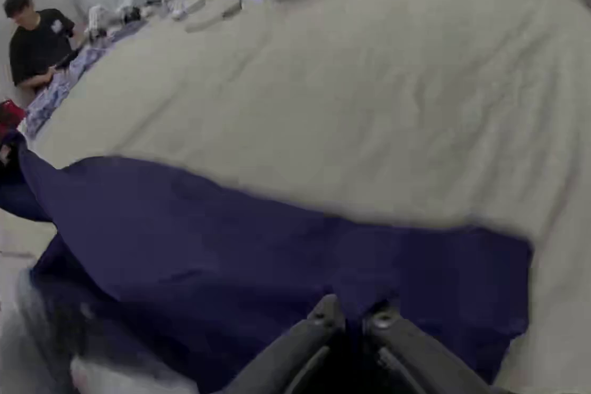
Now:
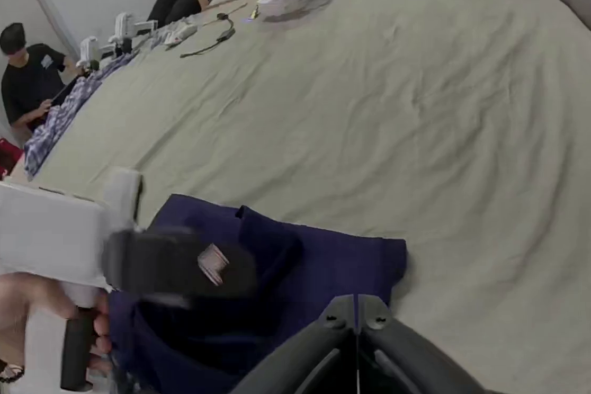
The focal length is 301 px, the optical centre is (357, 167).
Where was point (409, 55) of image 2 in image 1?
[417, 44]
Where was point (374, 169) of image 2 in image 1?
[366, 160]
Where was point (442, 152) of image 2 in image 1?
[442, 148]
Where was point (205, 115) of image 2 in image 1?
[201, 90]
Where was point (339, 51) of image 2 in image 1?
[345, 34]
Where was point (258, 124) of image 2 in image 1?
[253, 103]
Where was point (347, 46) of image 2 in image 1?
[354, 30]
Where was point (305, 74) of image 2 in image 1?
[307, 55]
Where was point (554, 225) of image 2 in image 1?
[553, 238]
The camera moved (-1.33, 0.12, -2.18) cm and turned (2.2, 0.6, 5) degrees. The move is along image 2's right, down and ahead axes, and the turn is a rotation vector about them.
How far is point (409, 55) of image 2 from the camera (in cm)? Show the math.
In image 1: (417, 44)
Lens distortion: too large to triangulate
Estimated depth ≈ 50.5 cm
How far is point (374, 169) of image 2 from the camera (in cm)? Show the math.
In image 1: (366, 160)
Lens distortion: small
With the camera's turn undone = (366, 160) rotated by (-2.2, -0.6, -5) degrees = (363, 171)
Shift in x = 363 - 374 = -11 px
Pixels from centre = 363 - 357 = 6 px
Depth = (focal length × move right - pixels from centre × move ahead) / shift = (301 × (-1.33) - 6 × (-2.18)) / (-11) = (-400.33 - (-13.08)) / (-11) = -387.25 / (-11) = 35.2 cm
